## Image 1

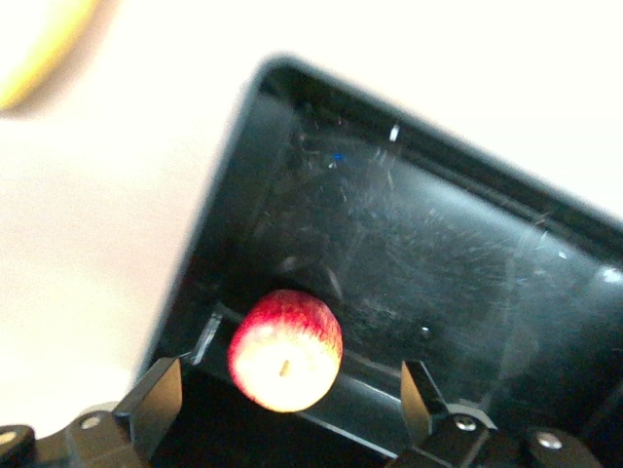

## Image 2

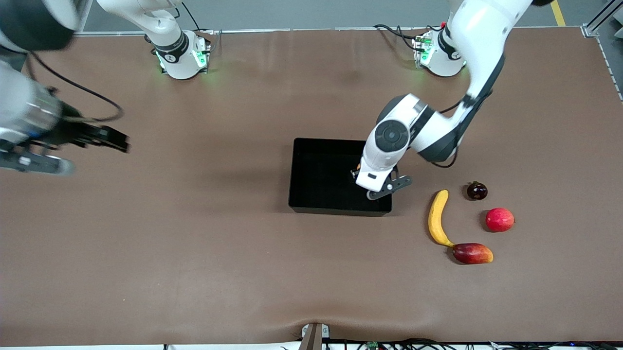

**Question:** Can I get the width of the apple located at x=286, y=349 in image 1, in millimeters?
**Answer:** 66 mm.

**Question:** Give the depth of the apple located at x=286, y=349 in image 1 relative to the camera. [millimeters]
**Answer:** 222 mm.

